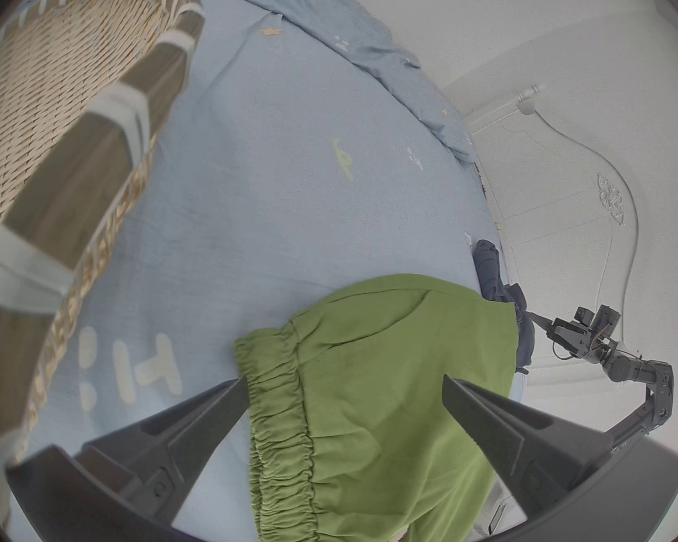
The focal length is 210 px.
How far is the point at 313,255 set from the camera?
0.475 feet

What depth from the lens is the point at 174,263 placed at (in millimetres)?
88

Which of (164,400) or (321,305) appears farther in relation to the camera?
(321,305)

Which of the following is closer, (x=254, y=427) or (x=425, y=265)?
(x=254, y=427)

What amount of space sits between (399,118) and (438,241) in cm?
27.6

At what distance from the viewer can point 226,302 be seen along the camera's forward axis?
0.101 meters

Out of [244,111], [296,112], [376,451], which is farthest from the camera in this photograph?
[296,112]

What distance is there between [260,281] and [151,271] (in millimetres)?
56

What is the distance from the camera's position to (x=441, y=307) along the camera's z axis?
0.690 feet

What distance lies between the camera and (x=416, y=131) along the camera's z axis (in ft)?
1.347

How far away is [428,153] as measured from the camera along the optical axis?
41.8cm

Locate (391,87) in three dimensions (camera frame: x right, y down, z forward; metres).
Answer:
(0.116, -0.418, 0.386)

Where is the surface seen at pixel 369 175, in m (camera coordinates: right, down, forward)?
(0.032, -0.104, 0.221)

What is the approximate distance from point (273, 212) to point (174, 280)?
72mm

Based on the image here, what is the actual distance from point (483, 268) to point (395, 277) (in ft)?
1.080

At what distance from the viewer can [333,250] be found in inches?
6.22

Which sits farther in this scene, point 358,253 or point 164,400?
point 358,253

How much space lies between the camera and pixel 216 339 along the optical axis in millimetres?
93

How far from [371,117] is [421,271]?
239mm

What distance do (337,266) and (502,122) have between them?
133.2cm

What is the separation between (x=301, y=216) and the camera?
147 millimetres

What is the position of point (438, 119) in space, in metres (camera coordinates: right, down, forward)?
(0.279, -0.433, 0.492)

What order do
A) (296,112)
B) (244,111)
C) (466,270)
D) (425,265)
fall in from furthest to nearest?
1. (466,270)
2. (425,265)
3. (296,112)
4. (244,111)
